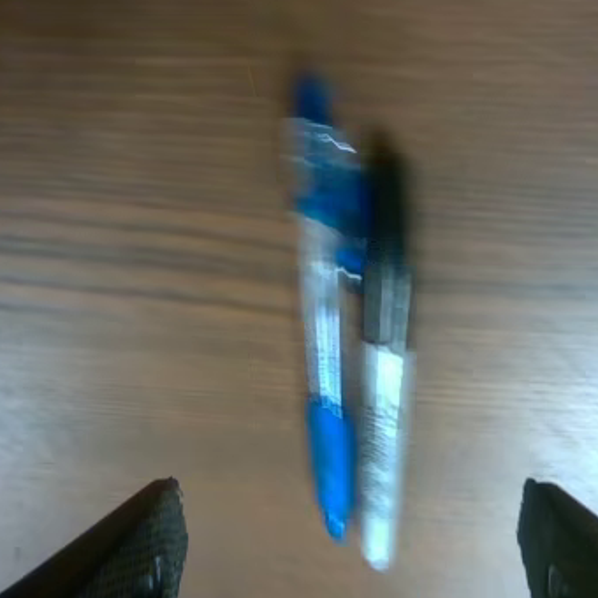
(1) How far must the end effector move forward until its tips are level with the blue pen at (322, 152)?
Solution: ~80 mm
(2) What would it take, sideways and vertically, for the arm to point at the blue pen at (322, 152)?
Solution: 9 mm left and 44 mm up
